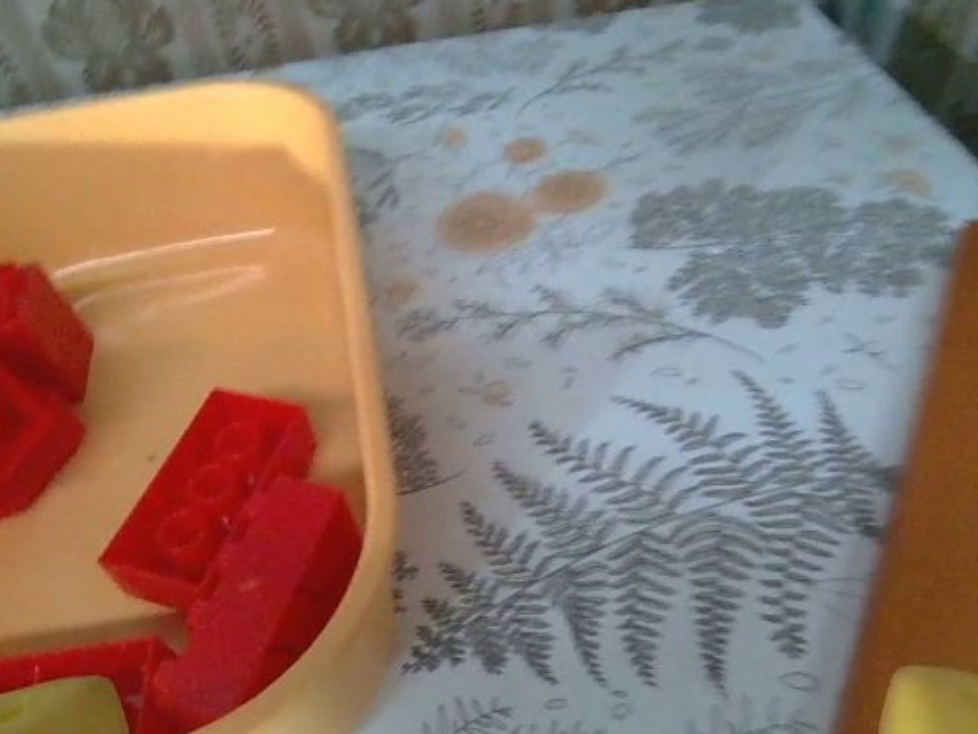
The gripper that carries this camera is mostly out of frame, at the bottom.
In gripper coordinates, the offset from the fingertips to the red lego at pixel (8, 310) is fifteen centimetres to the left, zero centimetres up and sixteen centimetres forward.
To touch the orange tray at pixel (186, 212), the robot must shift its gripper twelve centimetres to the left, two centimetres up and twenty-four centimetres forward.
